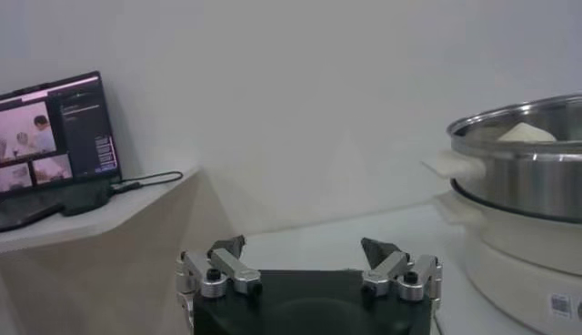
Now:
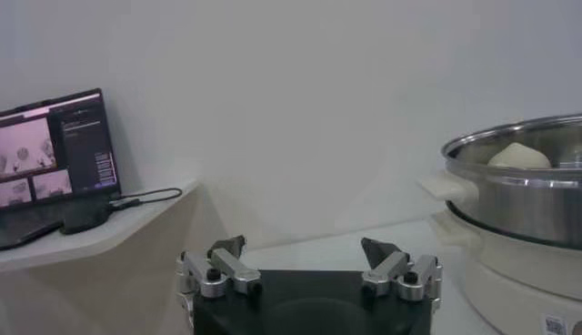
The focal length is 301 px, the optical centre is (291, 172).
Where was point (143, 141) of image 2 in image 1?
[143, 125]
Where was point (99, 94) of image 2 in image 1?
[98, 77]
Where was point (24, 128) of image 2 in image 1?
[22, 112]
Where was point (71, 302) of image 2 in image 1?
[74, 287]
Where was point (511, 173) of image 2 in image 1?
[519, 148]
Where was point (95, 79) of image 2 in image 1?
[93, 62]
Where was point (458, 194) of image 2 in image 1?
[464, 172]
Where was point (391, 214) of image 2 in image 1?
[393, 198]
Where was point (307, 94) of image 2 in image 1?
[309, 76]
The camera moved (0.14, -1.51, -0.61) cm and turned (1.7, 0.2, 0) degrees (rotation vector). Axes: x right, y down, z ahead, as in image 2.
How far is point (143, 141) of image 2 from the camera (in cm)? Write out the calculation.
In image 1: (143, 125)
Lens distortion: small
Without the rotation = (143, 125) rotated by (-1.7, -0.2, 0) degrees = (142, 134)
Shift in y = 134 - 141 = -7 px, too small to triangulate
Depth ≈ 70.1 cm
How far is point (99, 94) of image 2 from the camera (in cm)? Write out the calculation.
In image 1: (98, 77)
Lens distortion: small
Without the rotation = (98, 77) rotated by (-1.7, -0.2, 0) degrees = (98, 87)
Shift in y = 87 - 94 = -7 px, too small to triangulate
Depth ≈ 67.9 cm
